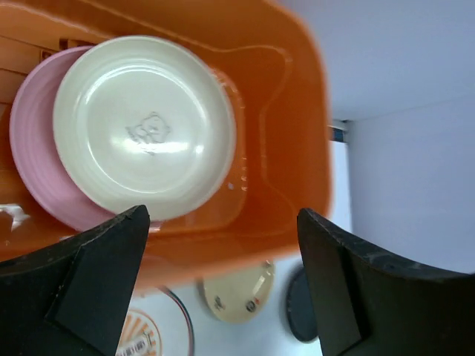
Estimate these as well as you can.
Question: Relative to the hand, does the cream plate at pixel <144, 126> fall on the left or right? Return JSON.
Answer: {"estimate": "left"}

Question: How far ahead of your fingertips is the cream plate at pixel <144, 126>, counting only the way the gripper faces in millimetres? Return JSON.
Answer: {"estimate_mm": 153}

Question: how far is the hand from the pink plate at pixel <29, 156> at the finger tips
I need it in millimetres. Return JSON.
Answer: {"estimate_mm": 200}

